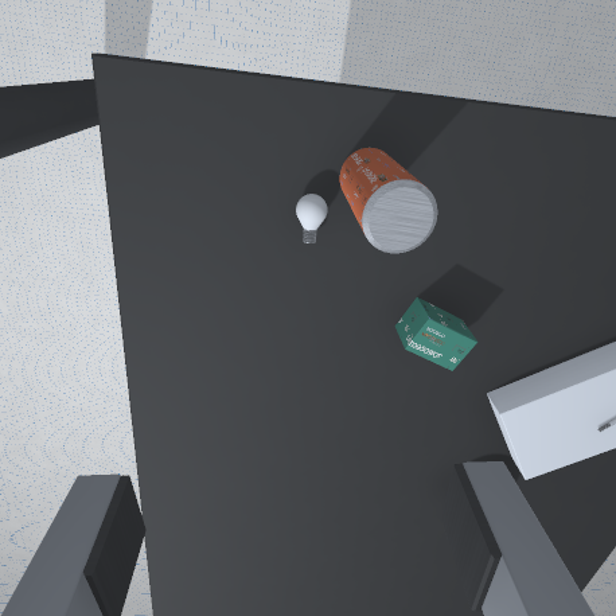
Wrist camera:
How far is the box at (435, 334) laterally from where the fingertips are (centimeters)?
15.0 cm to the right

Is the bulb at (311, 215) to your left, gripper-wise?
No

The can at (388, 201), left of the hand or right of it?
Right

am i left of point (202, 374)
No

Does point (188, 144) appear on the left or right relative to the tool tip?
Left

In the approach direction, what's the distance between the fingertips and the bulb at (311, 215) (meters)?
~0.327 m

